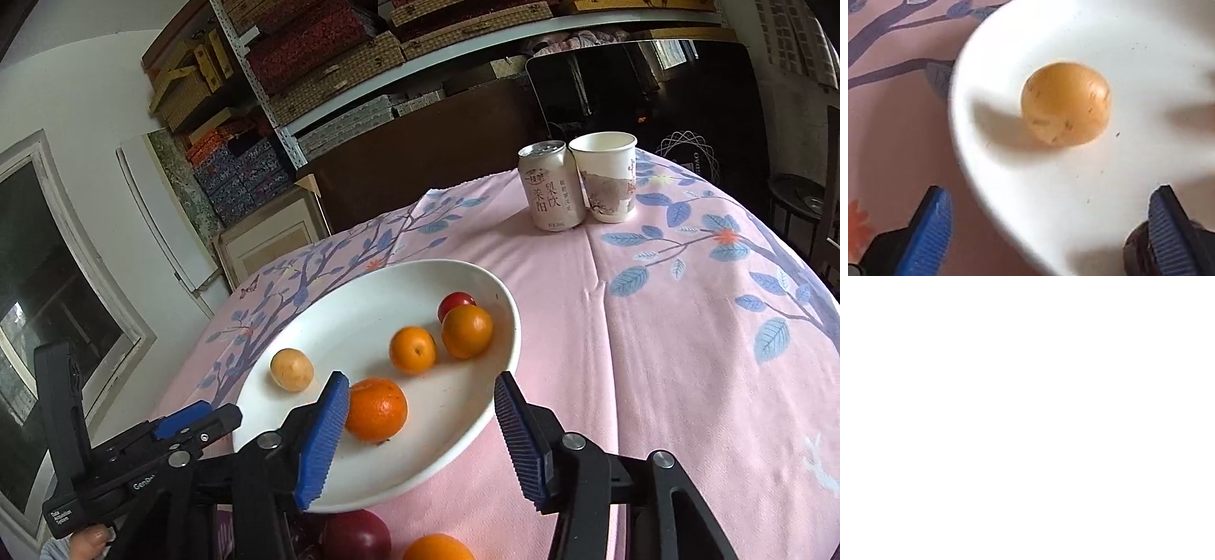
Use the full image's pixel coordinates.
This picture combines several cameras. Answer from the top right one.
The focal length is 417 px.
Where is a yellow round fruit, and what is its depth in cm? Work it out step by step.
Pixel: (1066, 105)
Endpoints: (1019, 102), (1111, 109)
Size in the image = sqrt((1111 - 1019)**2 + (109 - 102)**2) = 92 px
Real size ~ 4.4 cm
Depth = focal length * real size / size in the image = 417 * 4.4 / 92 = 19.9 cm
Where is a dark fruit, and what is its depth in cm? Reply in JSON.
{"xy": [1139, 256], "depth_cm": 14.1}
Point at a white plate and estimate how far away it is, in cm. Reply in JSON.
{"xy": [988, 188], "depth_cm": 15.3}
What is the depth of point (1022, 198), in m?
0.18
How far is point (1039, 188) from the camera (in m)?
0.19
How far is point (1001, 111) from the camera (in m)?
0.21
